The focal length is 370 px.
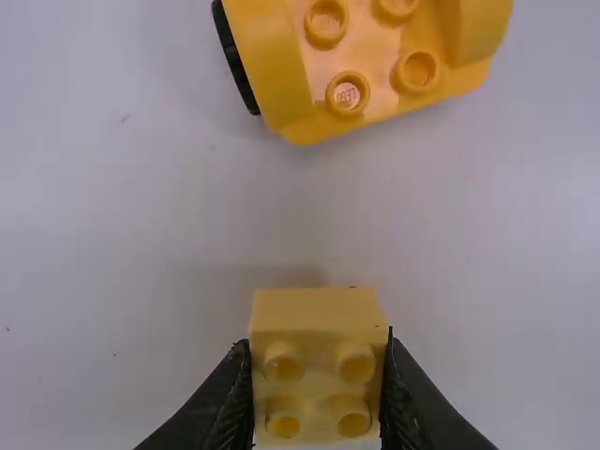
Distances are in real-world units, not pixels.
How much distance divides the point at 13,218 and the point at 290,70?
0.094 metres

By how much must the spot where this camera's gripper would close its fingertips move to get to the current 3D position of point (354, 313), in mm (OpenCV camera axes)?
(11, -14, -5)

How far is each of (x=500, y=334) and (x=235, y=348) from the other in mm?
88

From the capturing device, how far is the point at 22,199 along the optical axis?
0.345ft

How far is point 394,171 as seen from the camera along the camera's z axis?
10.7cm

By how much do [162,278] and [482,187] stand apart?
10.1cm

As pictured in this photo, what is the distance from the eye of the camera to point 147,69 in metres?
0.099

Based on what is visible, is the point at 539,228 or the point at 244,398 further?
the point at 539,228

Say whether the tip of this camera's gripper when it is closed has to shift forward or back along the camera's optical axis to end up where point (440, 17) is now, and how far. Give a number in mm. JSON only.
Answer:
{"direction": "back", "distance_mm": 17}

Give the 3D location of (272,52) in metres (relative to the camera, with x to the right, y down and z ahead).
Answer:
(-0.007, -0.035, 0.071)

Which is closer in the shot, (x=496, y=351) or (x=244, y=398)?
(x=244, y=398)

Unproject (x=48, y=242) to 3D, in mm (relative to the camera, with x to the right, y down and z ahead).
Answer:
(-78, 4, 108)

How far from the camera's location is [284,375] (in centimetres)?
8.3

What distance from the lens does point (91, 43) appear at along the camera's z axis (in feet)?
0.318

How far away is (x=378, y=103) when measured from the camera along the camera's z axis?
8.5 centimetres

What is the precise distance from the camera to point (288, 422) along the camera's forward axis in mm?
88

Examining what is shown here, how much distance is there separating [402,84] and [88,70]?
83mm

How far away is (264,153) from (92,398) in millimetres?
99

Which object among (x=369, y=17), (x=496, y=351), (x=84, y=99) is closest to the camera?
(x=369, y=17)

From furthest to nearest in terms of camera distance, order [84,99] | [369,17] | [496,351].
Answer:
[496,351] > [84,99] > [369,17]

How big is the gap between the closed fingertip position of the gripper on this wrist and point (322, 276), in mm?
27

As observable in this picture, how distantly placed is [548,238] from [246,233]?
94mm

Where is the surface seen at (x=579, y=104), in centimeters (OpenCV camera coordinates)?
(7.8, -3.6, 10.5)

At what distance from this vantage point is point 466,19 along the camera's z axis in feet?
0.241

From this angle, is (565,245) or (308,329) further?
(565,245)

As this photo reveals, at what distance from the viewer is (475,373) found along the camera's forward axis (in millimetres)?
123

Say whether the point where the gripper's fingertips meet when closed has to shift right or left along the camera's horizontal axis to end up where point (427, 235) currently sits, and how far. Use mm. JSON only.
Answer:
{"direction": "right", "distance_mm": 36}
